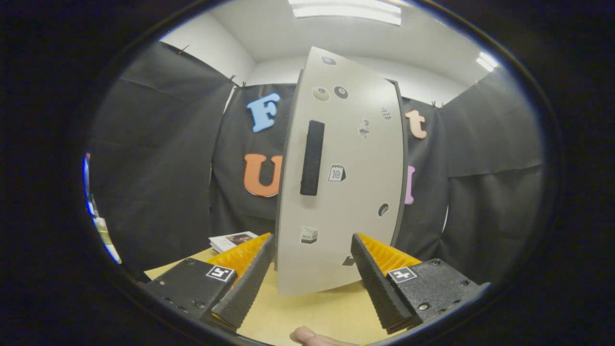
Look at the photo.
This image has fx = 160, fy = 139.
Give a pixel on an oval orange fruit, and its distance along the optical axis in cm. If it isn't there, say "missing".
missing
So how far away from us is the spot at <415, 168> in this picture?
94.7 cm
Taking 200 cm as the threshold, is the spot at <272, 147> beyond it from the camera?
Nope
